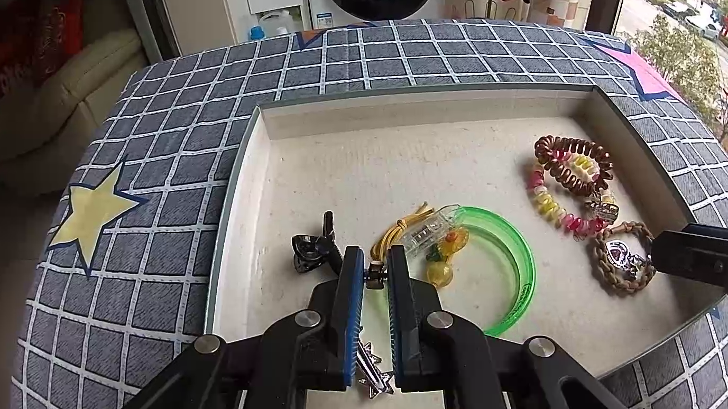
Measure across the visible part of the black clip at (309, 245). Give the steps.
Actual size ≈ 2.3 cm
Edge pixels: (292, 247), (334, 243)
Size in pixels = √((334 − 292)² + (247 − 243)²) = 42 px
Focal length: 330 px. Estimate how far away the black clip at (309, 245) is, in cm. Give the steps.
Depth = focal length × actual size / size in pixels = 330 × 2.3 / 42 = 18.1 cm
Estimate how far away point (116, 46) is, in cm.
78.6
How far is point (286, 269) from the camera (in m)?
0.175
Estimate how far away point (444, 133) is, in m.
0.243
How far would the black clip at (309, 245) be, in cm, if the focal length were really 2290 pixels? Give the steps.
Depth = focal length × actual size / size in pixels = 2290 × 2.3 / 42 = 125.4 cm
